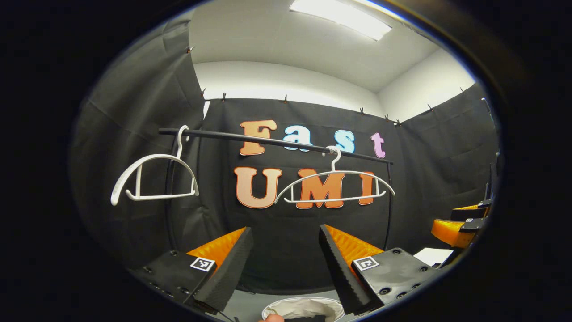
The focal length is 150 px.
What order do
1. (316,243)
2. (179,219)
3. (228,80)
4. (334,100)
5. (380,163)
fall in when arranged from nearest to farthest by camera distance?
(179,219)
(316,243)
(380,163)
(228,80)
(334,100)

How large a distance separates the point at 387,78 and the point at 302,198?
2.763 m

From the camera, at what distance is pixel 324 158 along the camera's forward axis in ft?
3.416

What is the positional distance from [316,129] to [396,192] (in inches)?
41.06

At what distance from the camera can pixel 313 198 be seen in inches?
37.49

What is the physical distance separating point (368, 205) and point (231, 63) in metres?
2.555

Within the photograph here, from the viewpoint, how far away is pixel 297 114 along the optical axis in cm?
114.9

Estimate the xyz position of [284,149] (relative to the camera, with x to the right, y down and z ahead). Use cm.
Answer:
(-0.2, -11.6, 103.8)

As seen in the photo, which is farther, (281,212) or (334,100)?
(334,100)

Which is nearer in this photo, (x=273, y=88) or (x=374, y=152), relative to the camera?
(x=374, y=152)

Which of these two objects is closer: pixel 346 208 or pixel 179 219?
pixel 179 219

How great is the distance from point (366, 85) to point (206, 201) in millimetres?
3132

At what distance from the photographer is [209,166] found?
920 millimetres

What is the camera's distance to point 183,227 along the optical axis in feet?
2.039

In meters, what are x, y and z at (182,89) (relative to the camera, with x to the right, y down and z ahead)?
(-0.617, -0.505, 0.578)

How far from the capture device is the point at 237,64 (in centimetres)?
151.3

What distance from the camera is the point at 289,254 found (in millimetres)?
818

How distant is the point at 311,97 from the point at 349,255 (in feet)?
6.276

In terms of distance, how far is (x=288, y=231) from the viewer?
874 mm

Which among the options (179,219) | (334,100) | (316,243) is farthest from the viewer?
(334,100)

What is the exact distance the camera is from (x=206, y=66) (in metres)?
1.384

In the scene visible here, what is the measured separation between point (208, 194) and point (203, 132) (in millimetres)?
737

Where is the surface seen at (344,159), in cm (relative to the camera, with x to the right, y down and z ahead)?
(45.7, -3.3, 103.8)
